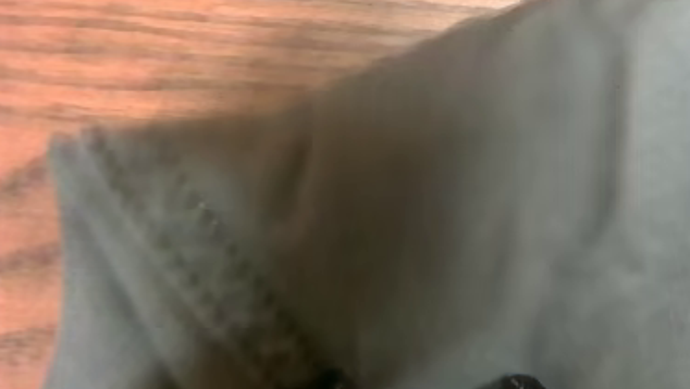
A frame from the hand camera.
Prompt: Quick sanity check: point (228,278) more than 0.05 meters out from the camera? Reply YES or NO.
Response: YES

Prompt: How far is point (124,65) from where the picture was taken? Use a full sentence.
Response: The z-distance from the camera to point (124,65) is 0.116 meters.

Prompt: Can you tell if point (154,315) is more than 0.09 meters away from the camera? Reply YES or NO.
Response: YES

Prompt: How far away from the viewer does point (189,351) sit? Use a full sentence.
Response: The photo places point (189,351) at a depth of 0.113 meters.

Prompt: how far away is point (52,191) from the camera in this shot
Use a full sentence.
Response: The camera sees point (52,191) at a depth of 0.117 meters.

